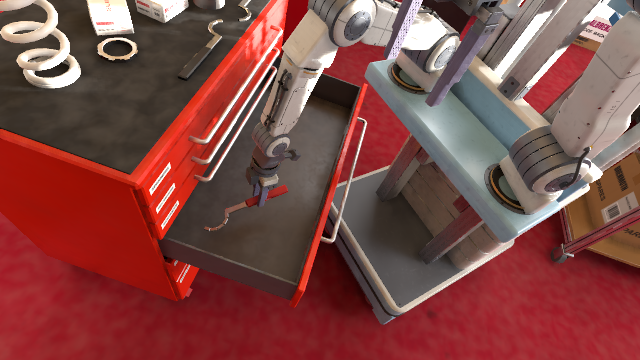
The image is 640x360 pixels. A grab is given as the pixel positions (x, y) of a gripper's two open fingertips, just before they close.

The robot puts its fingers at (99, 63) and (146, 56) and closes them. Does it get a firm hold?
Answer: No

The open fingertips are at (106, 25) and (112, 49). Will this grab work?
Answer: No

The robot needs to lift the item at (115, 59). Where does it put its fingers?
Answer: [[94, 53], [140, 46]]

